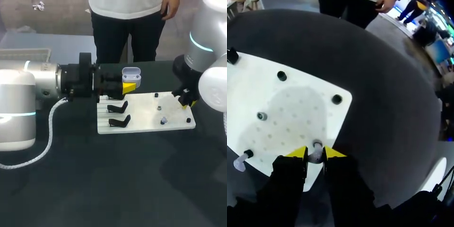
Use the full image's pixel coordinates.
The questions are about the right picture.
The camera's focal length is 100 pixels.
Give the depth of the point at column 281, row 71 relative to the camera. Use centimetres.
Answer: Its depth is about 10.8 centimeters.
Give the depth of the point at column 386, row 82 relative to the camera. Use centimetres.
Answer: Its depth is about 16.9 centimeters.
Give the depth of the point at column 262, row 43 relative to the camera. Use centimetres.
Answer: Its depth is about 11.6 centimeters.
Give the depth of the point at column 276, row 83 relative to the camera. Use centimetres.
Answer: Its depth is about 11.6 centimeters.
Give the depth of the point at column 318, row 150 relative to the camera. Use centimetres.
Answer: Its depth is about 9.9 centimeters.
Give the depth of the point at column 319, row 110 relative to the camera. Use centimetres.
Answer: Its depth is about 12.8 centimeters.
The point at column 285, row 127 is how far from the camera in centimetres?
Answer: Depth: 11.5 centimeters.
